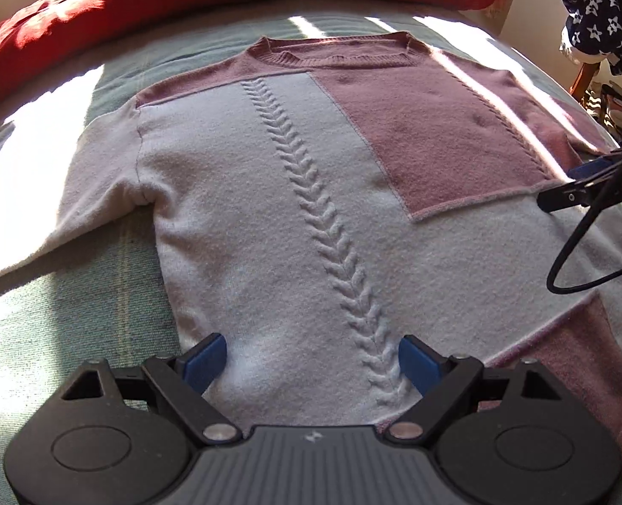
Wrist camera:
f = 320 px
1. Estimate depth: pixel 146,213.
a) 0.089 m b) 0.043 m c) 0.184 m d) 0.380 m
c) 0.184 m
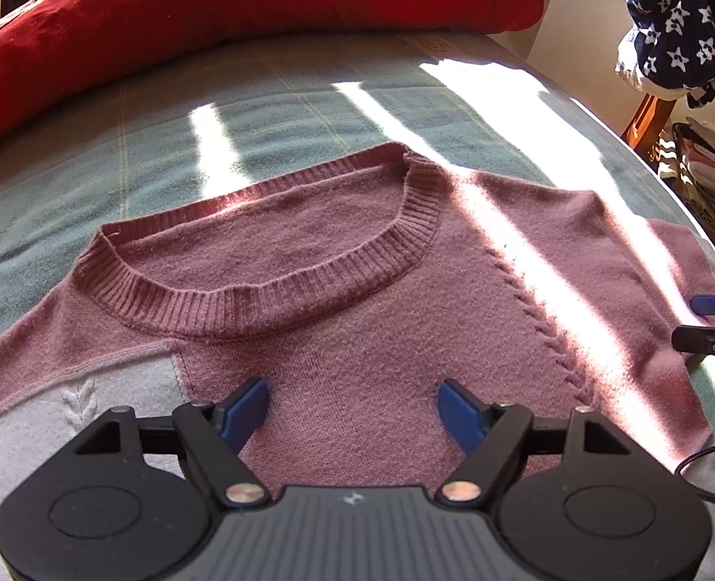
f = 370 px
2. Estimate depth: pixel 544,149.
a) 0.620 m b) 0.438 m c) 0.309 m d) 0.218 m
c) 0.309 m
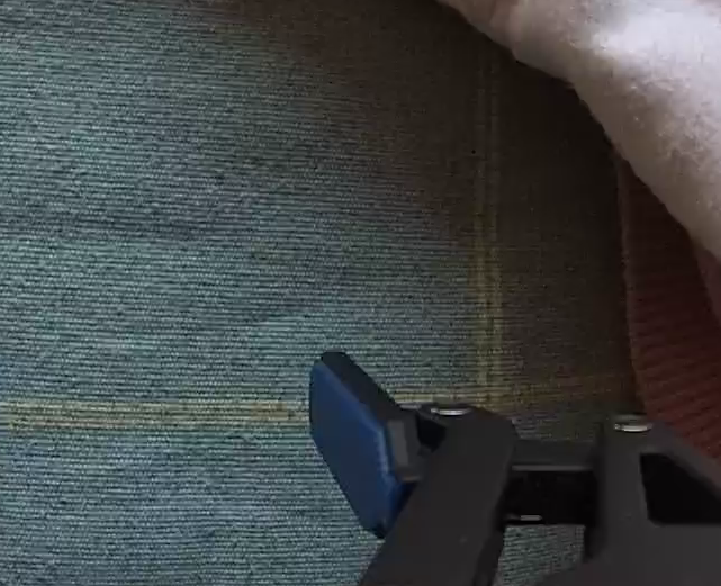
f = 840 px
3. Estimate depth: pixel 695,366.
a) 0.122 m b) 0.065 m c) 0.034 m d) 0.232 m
d) 0.232 m
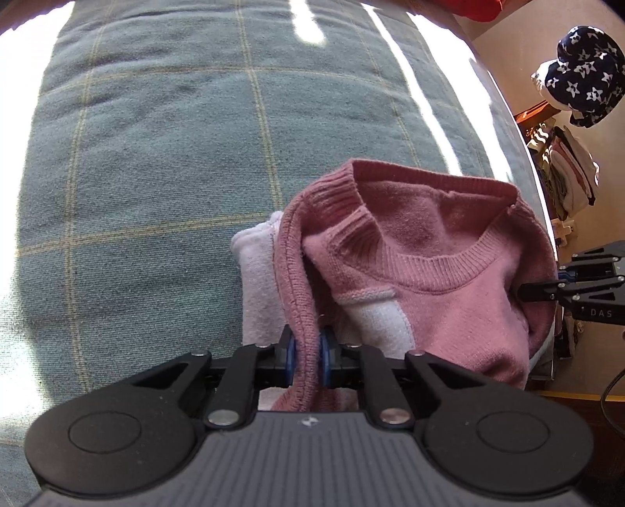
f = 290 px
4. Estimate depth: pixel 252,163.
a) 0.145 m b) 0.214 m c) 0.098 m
b) 0.214 m
